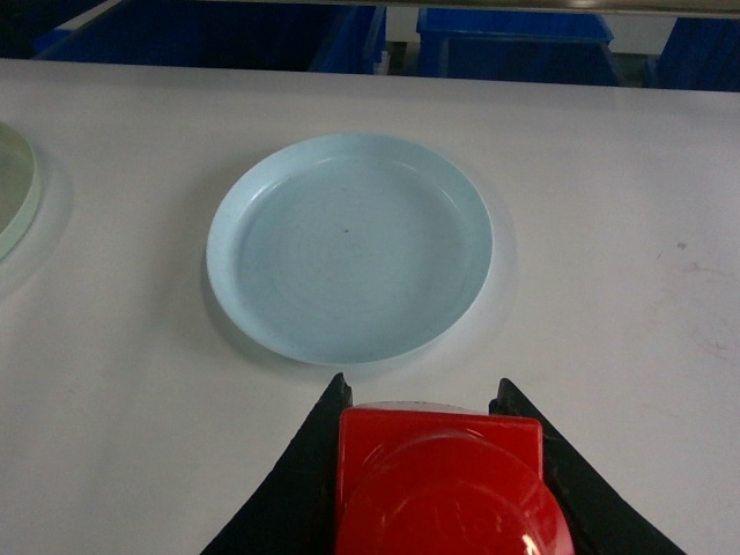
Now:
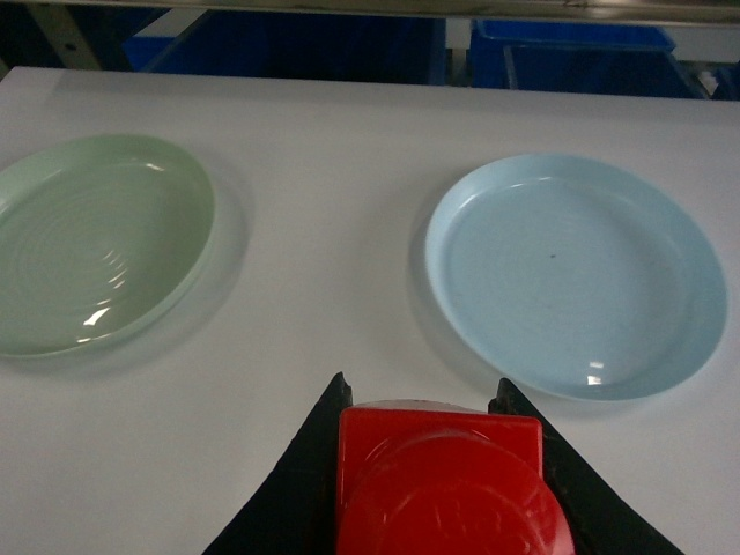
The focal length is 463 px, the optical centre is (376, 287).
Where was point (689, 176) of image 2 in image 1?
[511, 156]
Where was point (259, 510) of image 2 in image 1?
on the gripper
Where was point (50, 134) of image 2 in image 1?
out of view
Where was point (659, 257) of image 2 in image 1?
[452, 233]
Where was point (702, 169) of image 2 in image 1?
[526, 149]
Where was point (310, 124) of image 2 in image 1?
[151, 106]
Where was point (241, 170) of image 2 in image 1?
[71, 150]
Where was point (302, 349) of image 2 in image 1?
[80, 318]
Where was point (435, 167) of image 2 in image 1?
[259, 147]
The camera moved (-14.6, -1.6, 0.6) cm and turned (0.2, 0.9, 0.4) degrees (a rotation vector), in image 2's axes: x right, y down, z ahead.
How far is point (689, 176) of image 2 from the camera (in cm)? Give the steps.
Same point in image 1: (511, 156)
Lens distortion: small
Corrected for the turn = (511, 156) rotated by (-0.2, -0.9, -0.4) degrees = (502, 157)
Parallax in x = 502 − 689 = -187 px
Pixels from centre = 502 − 376 = 126 px
Depth = (focal length × move right − pixels from centre × move ahead) ÷ parallax = (463 × (-14.6) − 126 × 0.6) ÷ (-187) = (-6759.8 − 75.6) ÷ (-187) = -6835.4 ÷ (-187) = 36.6 cm
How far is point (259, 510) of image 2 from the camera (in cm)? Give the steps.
Same point in image 1: it moves with the camera, so can't triangulate
Depth ≈ 6.1 cm
